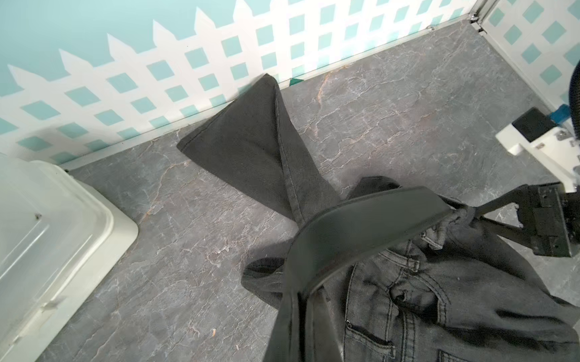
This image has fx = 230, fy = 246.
i need the depth for the spot at column 240, row 19
In cm, please. Reply in plain English.
It's 36.0 cm away.
Tell me how far into the scene the spot at column 257, row 256 sits, measured from the camera. In cm, please. Reply in plain English.
Approximately 35.9 cm.
How much is the distance from the spot at column 35, row 16 to the spot at column 63, row 202 in cm? Reply in plain English.
My estimate is 20.1 cm.
Q: distance between the spot at column 243, row 191 and the spot at column 422, row 95 in cm? Reply in plain English.
They're about 39.6 cm apart.
Camera distance of the spot at column 243, row 191 in cm? Reply in plain English.
Around 39.4 cm.
The spot at column 422, row 95 and the spot at column 35, row 16: which one is nearer to the camera? Reply in plain English.
Should be the spot at column 35, row 16.
Camera distance of the spot at column 63, row 202 in cm? Reply in plain English.
Close to 28.1 cm.
